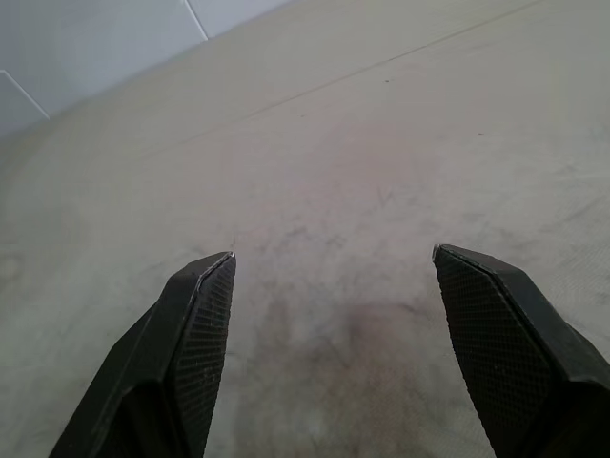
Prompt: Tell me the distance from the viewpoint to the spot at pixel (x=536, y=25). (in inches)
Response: around 8.3 inches

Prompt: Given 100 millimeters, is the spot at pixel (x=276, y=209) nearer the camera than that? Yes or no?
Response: no

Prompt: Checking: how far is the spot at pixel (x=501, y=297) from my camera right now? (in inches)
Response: around 2.8 inches

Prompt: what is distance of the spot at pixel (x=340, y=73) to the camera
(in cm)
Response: around 28.4 centimeters

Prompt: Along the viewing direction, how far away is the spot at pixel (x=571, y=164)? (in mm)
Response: around 141 millimeters

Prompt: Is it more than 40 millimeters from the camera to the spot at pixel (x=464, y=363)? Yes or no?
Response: yes

